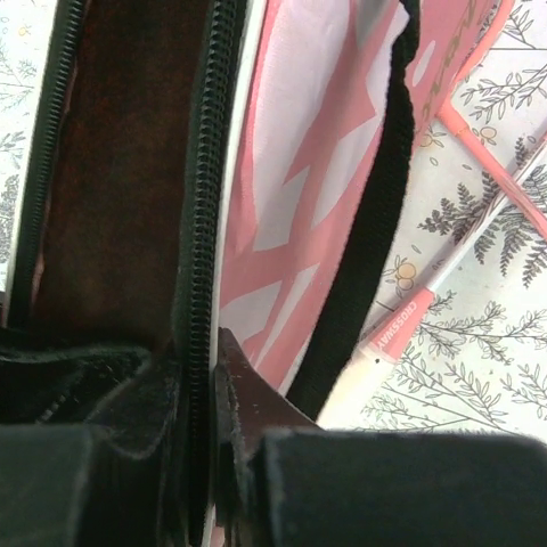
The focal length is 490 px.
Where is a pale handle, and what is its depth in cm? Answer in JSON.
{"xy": [367, 370], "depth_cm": 28.4}
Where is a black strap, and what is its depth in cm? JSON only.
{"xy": [348, 325], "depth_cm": 29.0}
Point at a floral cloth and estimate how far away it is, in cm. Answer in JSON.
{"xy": [522, 365], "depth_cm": 26.7}
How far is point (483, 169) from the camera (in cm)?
28.2
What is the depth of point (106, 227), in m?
0.175
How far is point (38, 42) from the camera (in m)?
0.437
